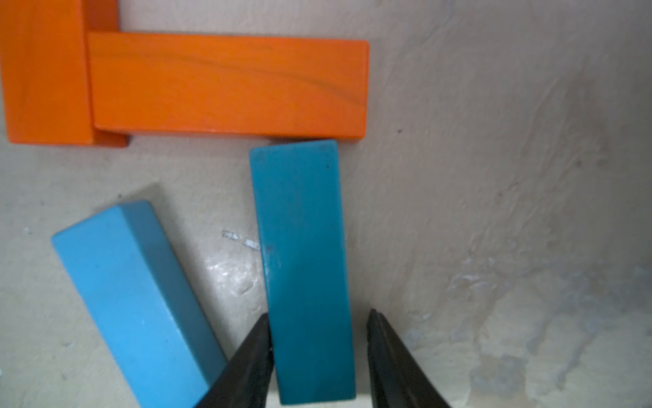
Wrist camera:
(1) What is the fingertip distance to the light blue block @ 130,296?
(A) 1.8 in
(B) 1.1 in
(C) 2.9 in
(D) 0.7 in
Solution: (C)
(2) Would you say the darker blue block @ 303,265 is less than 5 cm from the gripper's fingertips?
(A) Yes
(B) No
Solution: (A)
